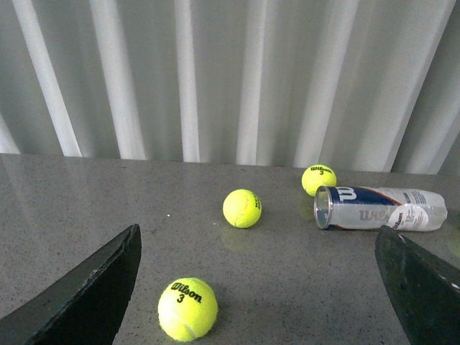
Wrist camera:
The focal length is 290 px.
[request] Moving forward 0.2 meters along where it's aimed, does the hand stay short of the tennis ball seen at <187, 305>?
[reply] No.
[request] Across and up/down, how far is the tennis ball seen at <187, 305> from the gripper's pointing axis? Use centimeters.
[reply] 5.4 centimeters to the left and 20.4 centimeters down.
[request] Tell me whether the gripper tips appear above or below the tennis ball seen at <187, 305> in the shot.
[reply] Above.
